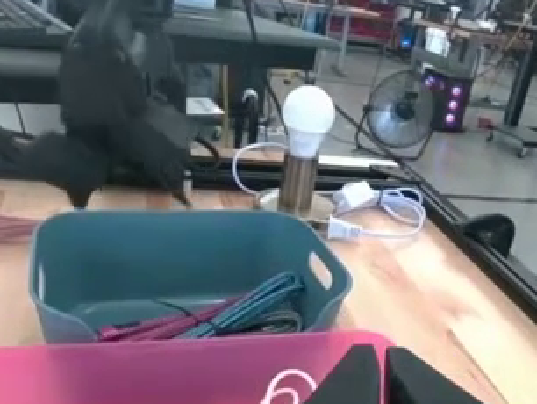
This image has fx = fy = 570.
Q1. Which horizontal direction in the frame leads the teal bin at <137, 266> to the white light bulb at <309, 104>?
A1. right

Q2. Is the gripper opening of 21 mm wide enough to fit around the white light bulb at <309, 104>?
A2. nope

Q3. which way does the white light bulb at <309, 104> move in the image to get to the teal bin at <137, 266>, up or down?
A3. down

